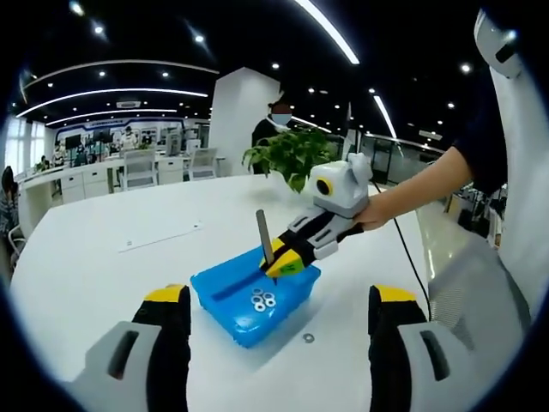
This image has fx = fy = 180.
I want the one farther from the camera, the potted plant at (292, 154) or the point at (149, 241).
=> the potted plant at (292, 154)
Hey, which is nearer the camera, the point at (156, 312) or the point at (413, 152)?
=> the point at (156, 312)
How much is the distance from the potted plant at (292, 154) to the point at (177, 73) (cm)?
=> 441.5 cm
